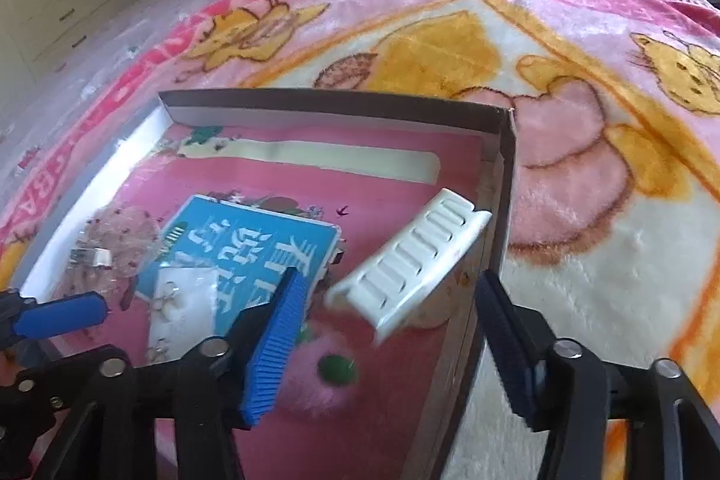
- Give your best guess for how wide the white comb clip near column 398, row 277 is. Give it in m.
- 0.026 meters
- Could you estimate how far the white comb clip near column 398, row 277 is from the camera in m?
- 0.134 meters
